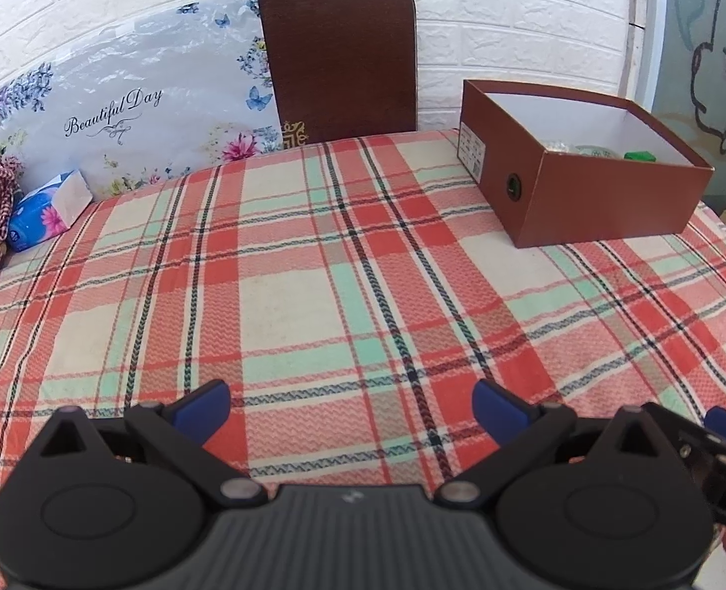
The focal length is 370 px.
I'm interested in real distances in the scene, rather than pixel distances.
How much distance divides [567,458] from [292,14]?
0.54 metres

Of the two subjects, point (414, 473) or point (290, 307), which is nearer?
point (414, 473)

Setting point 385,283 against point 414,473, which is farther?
point 385,283

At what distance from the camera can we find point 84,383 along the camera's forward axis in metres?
0.24

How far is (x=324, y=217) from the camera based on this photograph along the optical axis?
14.93 inches

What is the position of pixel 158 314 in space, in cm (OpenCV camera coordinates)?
(-17.8, 1.7, 29.0)

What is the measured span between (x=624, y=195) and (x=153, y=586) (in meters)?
0.41

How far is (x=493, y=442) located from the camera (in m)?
0.20

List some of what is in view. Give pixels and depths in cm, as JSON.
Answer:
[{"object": "brown box", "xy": [599, 207], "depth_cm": 30.4}, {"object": "tissue pack", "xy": [50, 212], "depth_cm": 37.5}, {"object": "plaid tablecloth", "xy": [309, 272], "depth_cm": 32.0}]

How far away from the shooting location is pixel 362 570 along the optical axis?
42mm

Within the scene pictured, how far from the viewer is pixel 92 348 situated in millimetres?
264

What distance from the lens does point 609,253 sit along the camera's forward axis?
32.8cm

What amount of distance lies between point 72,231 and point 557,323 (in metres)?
0.59

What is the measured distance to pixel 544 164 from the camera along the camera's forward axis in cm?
26.3

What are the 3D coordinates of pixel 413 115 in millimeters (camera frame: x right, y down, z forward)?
(80, -276, 525)

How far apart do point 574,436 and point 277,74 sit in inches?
20.61

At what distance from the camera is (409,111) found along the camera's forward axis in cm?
51.8

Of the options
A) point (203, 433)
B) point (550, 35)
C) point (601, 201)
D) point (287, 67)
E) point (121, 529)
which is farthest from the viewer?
point (550, 35)
